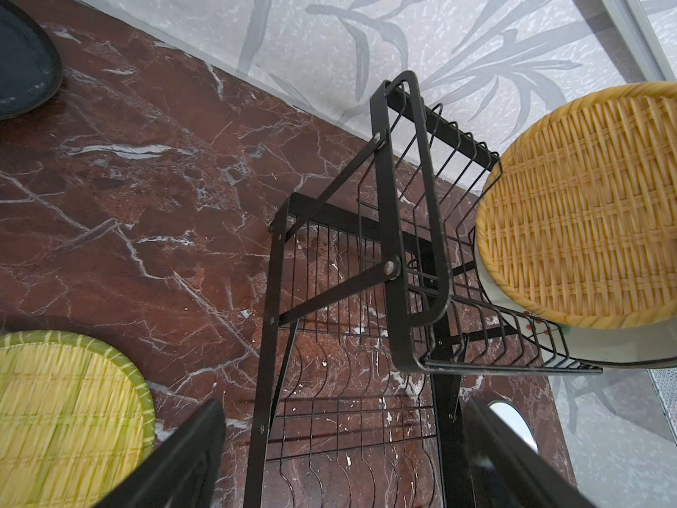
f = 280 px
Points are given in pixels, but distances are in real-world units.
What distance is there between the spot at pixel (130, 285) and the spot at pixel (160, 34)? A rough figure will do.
36 centimetres
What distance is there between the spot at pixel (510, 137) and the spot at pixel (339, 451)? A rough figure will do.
70 centimetres
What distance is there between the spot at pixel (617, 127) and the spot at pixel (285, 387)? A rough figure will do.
40 centimetres
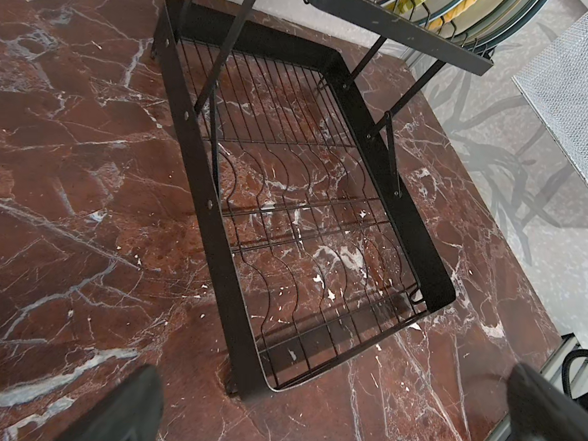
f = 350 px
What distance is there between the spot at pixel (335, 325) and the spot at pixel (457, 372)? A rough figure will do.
21 centimetres
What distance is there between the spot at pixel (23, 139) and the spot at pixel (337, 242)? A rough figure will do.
34 centimetres
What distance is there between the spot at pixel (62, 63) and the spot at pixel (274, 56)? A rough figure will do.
27 centimetres
